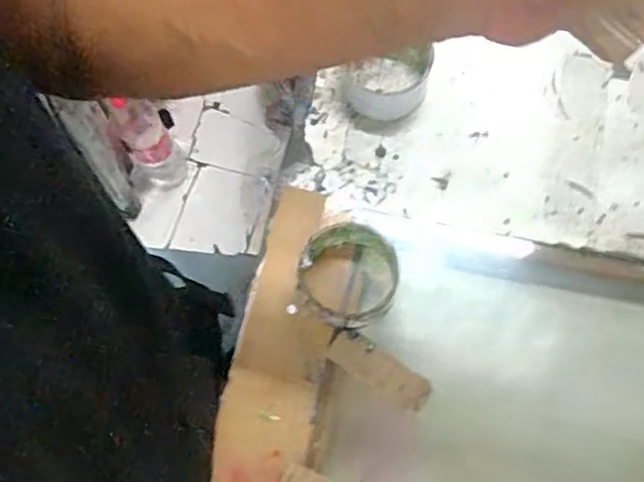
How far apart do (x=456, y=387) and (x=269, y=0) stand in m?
0.392

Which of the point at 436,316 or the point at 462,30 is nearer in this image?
the point at 462,30

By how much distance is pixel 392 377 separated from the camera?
0.543m

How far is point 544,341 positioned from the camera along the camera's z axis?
1.928 ft

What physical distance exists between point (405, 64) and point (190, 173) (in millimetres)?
893

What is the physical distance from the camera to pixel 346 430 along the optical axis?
0.537m

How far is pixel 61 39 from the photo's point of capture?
358 millimetres

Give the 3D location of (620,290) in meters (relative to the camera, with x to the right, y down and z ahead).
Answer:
(0.273, 0.045, 0.578)

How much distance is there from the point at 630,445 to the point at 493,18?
1.472ft

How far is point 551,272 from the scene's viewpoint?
581 mm

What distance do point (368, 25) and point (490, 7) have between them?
56 millimetres

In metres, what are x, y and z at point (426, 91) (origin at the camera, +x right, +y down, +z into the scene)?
(0.098, -0.138, 0.608)

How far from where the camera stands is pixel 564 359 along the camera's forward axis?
0.585 meters

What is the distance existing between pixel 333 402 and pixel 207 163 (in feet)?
3.287

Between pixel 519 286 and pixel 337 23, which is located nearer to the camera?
pixel 337 23

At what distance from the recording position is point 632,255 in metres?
0.566

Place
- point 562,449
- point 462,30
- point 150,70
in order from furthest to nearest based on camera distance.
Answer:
1. point 562,449
2. point 150,70
3. point 462,30

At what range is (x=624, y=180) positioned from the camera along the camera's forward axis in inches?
23.11

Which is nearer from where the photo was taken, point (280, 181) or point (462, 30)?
point (462, 30)

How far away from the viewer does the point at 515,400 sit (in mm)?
579

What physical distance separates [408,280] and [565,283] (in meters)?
0.144

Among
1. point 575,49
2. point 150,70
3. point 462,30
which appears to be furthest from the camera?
point 575,49

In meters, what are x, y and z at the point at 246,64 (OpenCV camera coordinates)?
(-0.038, -0.089, 0.336)
